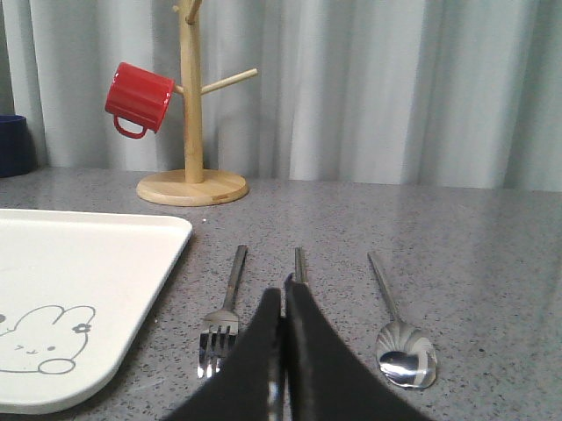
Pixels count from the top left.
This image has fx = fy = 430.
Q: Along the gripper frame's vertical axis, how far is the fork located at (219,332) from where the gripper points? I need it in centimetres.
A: down 10.4 cm
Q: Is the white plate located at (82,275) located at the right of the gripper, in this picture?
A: no
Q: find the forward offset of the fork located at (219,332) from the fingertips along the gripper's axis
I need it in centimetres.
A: approx. 12.9 cm
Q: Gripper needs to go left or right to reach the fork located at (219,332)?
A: left
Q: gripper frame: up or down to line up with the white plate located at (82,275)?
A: down
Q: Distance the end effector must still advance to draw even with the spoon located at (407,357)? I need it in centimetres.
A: approx. 12.3 cm
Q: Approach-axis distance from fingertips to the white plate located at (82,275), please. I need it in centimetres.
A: approx. 21.4 cm
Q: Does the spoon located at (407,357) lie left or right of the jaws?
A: right
